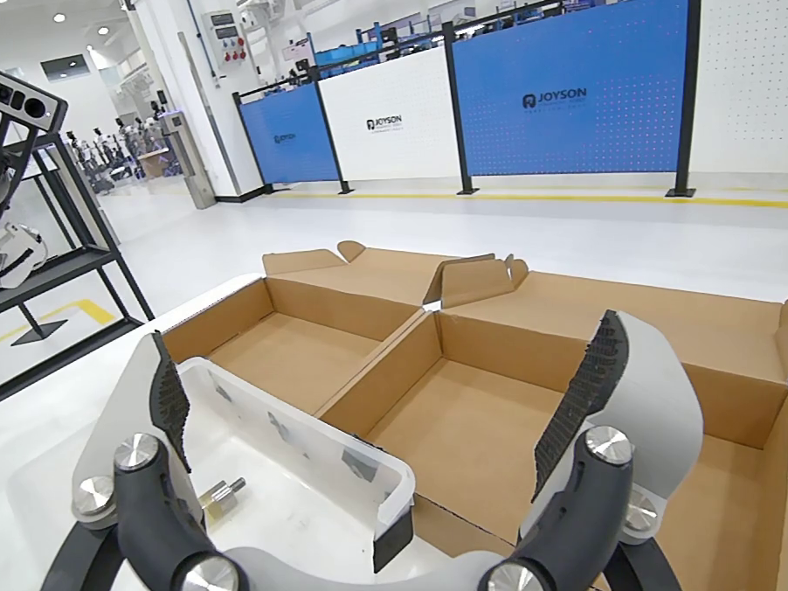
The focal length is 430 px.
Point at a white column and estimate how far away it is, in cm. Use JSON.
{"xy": [169, 5], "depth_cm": 346.4}
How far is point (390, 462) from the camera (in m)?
0.286
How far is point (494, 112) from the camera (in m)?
2.853
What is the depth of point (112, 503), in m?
0.074
